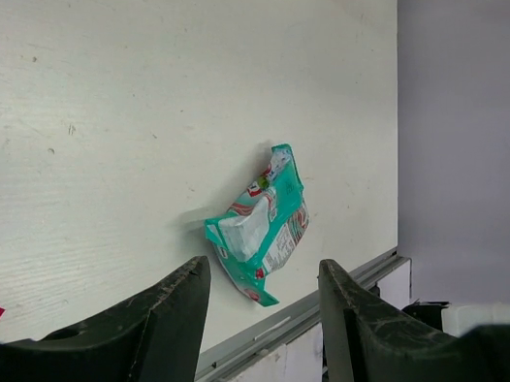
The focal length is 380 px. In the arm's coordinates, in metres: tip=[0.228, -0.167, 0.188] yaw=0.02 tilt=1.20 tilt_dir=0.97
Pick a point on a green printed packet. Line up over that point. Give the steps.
Green printed packet: at (255, 237)
Going straight down, the gripper lands at: (51, 246)
Gap right in the picture ≈ 0.170 m
Gap up in the picture ≈ 0.000 m
Picture right, in the arm's axes = (cos(yaw), sin(yaw)) = (cos(0.02), sin(0.02)) = (1.000, 0.020)
Picture up, in the arm's axes = (-sin(yaw), cos(yaw)) = (-0.020, 1.000)
Move = gap right × picture right + gap up × picture up = 0.170 × (1.000, 0.020) + 0.000 × (-0.020, 1.000) = (0.170, 0.003) m
New position = tip + move = (0.228, -0.167) + (0.170, 0.003) = (0.398, -0.164) m
Length of the move = √(0.170² + 0.003²) = 0.170 m
Lined up already (within 0.02 m)? 0.170 ≥ 0.02, so no
